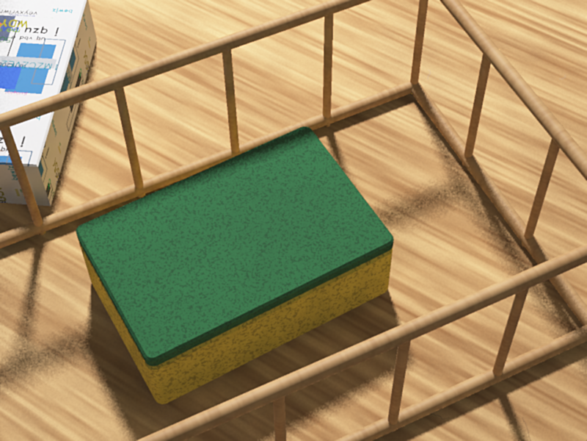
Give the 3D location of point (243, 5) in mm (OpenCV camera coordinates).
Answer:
(-27, -113, 563)

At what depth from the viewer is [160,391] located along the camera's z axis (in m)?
0.42

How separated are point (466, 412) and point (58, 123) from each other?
22.4 centimetres

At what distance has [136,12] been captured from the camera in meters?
0.56

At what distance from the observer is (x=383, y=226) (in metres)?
0.43

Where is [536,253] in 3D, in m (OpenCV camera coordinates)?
(0.105, 0.014, 0.462)

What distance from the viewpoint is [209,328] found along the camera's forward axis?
40.5cm

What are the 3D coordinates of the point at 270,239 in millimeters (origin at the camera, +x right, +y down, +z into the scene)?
(-9, 8, 428)

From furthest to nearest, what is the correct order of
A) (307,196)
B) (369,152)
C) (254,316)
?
1. (369,152)
2. (307,196)
3. (254,316)

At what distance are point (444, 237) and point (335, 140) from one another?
7.4 cm

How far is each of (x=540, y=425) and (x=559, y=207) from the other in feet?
0.36

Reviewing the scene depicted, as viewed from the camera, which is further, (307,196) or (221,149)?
(221,149)

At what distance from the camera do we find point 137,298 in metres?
0.41

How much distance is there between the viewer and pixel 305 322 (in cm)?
43.8

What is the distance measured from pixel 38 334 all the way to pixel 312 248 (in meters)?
0.12

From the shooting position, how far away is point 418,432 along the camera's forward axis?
0.42 meters

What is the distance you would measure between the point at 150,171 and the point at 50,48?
0.08 meters

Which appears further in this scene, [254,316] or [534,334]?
[534,334]

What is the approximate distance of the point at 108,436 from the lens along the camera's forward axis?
422mm

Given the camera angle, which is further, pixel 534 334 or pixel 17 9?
pixel 17 9

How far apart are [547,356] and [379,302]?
7.3 centimetres

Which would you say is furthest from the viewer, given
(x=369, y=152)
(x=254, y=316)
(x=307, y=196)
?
(x=369, y=152)

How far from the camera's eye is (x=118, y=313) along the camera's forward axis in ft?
1.37
